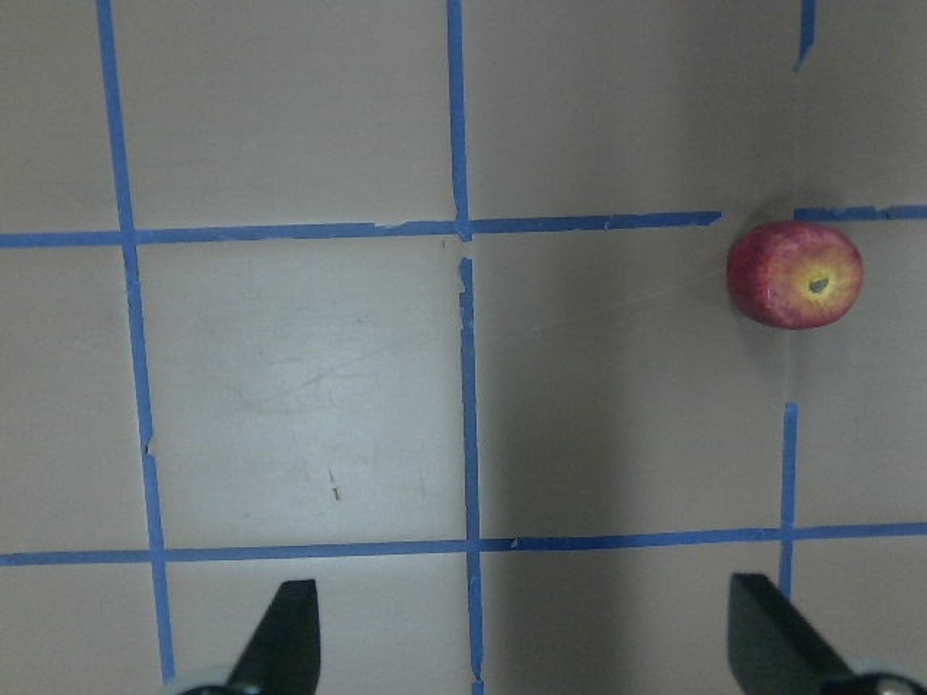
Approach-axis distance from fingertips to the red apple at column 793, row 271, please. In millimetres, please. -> 277 mm
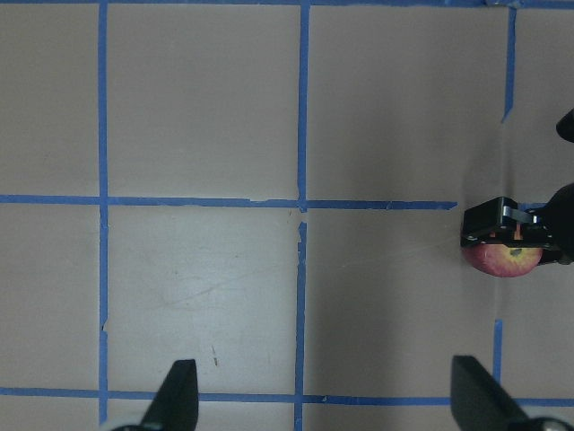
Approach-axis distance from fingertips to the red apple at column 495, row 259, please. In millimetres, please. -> 278 mm
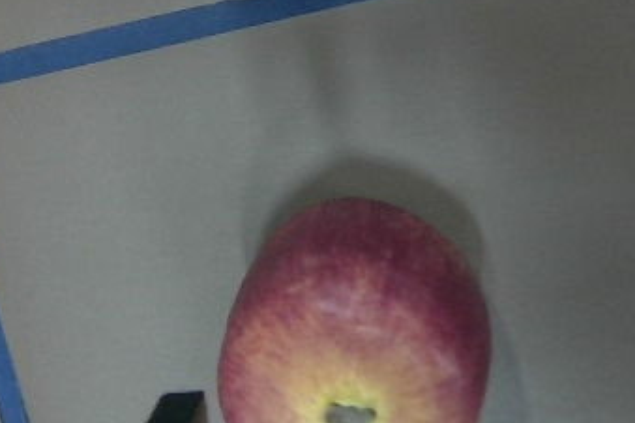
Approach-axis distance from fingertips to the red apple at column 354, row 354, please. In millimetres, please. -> 52 mm
